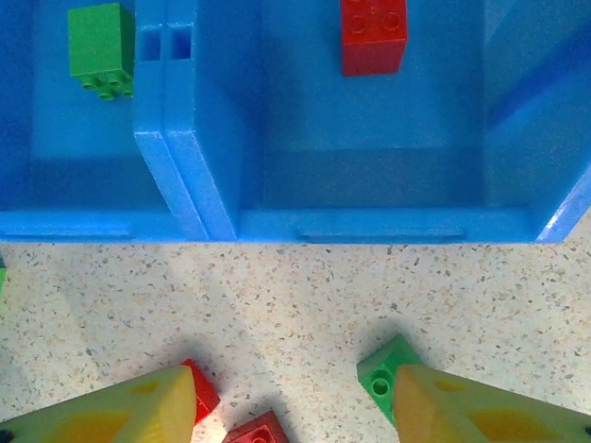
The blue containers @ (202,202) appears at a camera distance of 17.0 centimetres.
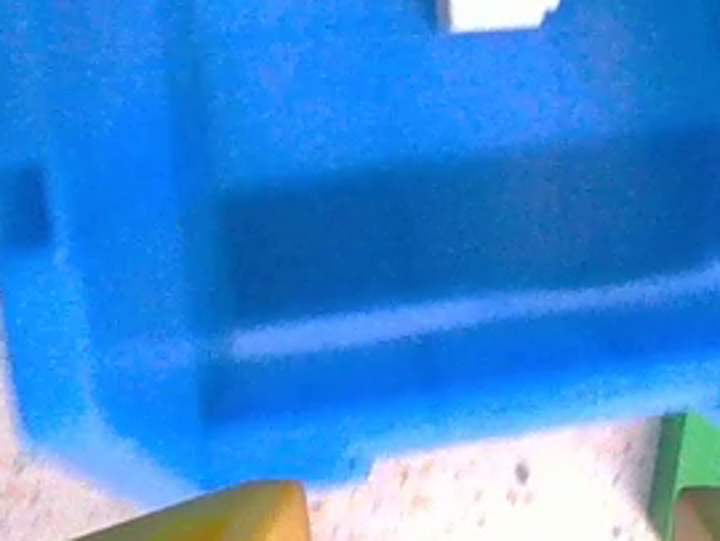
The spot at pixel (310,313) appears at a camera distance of 25.2 centimetres.
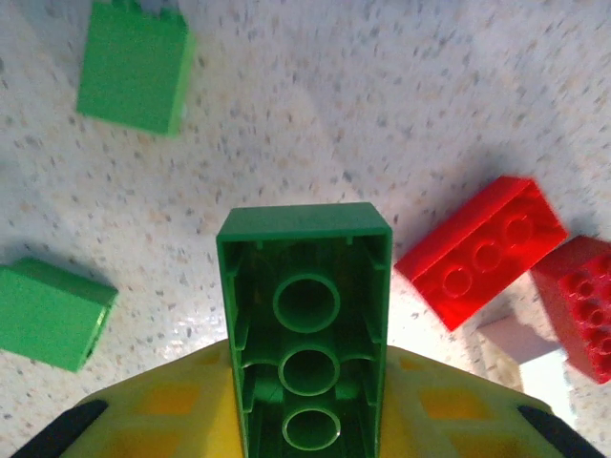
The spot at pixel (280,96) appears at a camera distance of 14.8 centimetres.
